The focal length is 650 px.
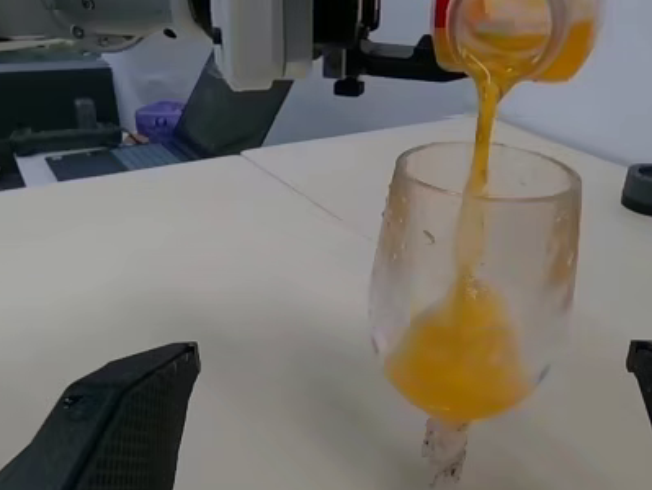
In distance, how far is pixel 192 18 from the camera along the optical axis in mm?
268

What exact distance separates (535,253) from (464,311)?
2.8 centimetres

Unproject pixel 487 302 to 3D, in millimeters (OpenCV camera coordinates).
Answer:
(51, 18, 199)

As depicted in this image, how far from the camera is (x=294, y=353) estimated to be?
0.397m

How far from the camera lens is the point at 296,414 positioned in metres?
0.346

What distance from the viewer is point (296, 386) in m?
0.368

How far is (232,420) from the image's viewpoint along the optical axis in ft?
1.117

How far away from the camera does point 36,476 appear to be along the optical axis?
0.206 feet

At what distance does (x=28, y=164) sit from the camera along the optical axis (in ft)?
3.405

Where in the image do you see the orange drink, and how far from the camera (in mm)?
[484,121], 224 mm

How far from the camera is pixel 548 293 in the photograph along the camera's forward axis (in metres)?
0.203

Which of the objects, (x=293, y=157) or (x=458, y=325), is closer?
(x=458, y=325)

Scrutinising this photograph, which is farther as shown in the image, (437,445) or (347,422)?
(347,422)

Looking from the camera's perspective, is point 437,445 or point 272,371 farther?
point 272,371

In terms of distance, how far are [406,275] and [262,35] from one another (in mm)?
96

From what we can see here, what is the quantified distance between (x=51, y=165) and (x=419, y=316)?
38.75 inches

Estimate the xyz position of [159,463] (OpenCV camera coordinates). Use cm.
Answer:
(-2.2, 2.9, 8.3)
